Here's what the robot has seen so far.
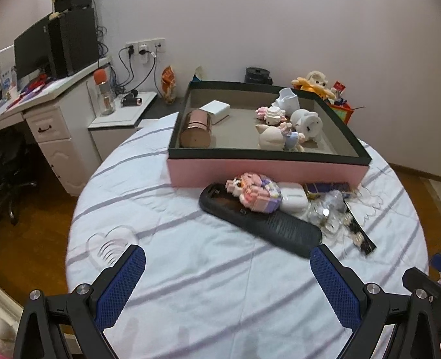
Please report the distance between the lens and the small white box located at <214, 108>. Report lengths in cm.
35.3cm

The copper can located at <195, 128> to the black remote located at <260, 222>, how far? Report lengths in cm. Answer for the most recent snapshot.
15.2cm

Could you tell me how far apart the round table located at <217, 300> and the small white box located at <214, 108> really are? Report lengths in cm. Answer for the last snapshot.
30.9cm

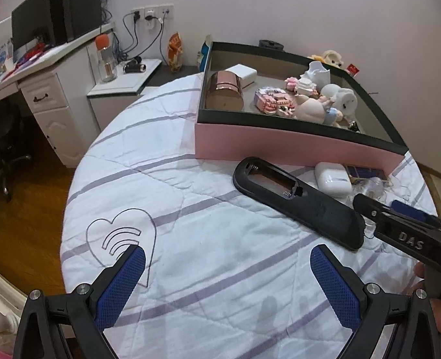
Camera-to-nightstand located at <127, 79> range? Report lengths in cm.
83.5cm

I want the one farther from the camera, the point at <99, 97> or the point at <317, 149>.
the point at <99, 97>

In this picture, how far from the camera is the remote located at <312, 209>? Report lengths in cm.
17.0cm

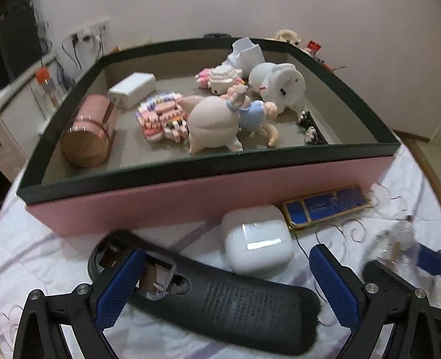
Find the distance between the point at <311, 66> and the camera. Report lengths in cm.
20.8cm

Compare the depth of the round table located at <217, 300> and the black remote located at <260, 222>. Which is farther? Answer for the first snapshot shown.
the black remote

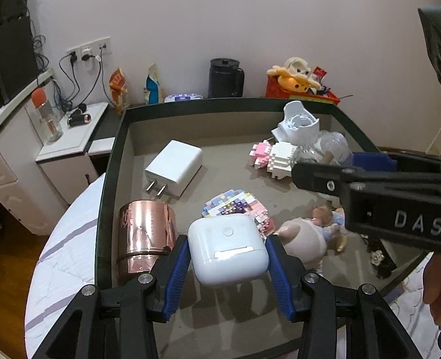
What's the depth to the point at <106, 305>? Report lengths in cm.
5.9cm

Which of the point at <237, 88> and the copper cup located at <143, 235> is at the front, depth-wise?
the copper cup located at <143, 235>

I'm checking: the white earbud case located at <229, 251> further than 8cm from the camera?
yep

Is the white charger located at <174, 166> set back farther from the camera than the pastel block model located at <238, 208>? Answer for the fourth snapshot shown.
yep

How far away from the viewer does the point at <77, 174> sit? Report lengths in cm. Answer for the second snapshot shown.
18.3cm

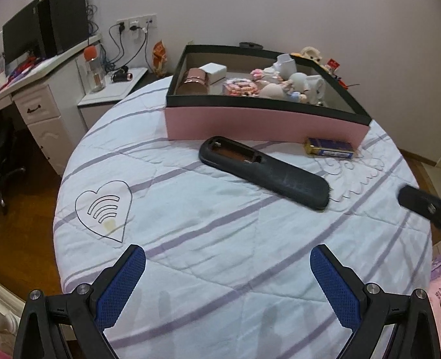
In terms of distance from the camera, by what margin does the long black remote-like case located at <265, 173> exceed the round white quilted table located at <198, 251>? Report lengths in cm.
4.5cm

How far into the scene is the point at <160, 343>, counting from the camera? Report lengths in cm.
10.4cm

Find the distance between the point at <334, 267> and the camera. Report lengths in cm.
7.9cm

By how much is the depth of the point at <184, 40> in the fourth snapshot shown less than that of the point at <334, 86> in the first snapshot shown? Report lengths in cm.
25.3cm

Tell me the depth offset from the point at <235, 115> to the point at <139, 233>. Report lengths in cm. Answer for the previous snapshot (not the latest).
-11.2cm

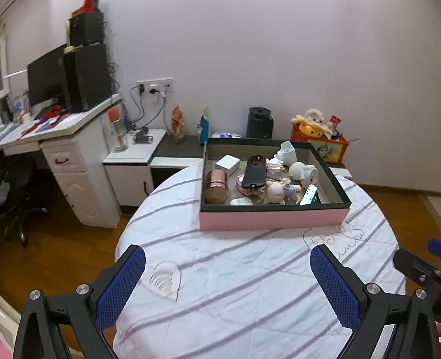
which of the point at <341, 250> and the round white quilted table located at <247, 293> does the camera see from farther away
the point at <341, 250>

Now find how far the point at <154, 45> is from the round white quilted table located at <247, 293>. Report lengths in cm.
128.2cm

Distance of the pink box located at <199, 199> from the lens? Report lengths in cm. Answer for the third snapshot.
11.0cm

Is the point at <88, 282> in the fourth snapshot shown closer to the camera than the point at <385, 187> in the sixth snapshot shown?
yep

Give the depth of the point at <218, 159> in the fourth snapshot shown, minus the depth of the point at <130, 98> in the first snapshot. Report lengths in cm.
-76.8cm

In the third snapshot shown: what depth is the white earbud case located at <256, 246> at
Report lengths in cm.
10.8cm

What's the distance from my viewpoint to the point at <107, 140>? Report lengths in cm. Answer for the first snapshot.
95.5cm

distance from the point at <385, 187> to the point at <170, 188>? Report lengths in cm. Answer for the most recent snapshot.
207.0cm

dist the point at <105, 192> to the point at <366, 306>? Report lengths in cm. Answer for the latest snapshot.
126.6cm

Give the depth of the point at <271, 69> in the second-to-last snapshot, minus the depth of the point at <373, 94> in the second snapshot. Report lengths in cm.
-67.1cm

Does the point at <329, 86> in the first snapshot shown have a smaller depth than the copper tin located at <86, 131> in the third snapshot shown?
nope

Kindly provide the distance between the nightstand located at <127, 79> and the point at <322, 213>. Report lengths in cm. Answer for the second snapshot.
102.5cm

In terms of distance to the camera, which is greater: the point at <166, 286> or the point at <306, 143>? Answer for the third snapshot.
the point at <306, 143>

